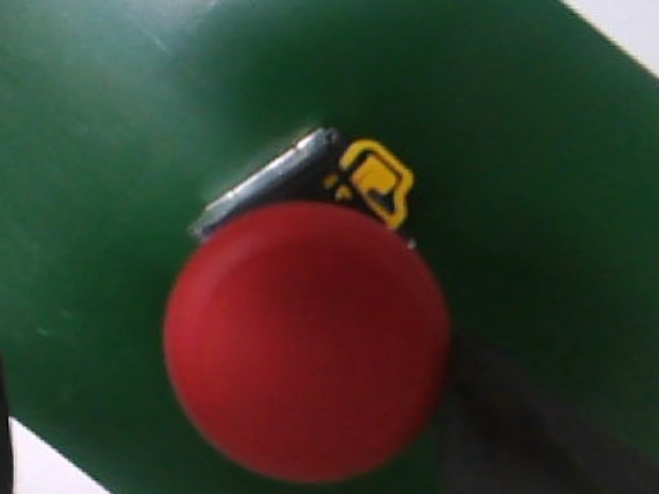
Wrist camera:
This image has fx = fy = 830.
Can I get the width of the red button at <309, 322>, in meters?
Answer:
Maybe 0.039 meters.
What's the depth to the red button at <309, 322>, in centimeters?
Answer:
Looks like 11.1 centimeters.
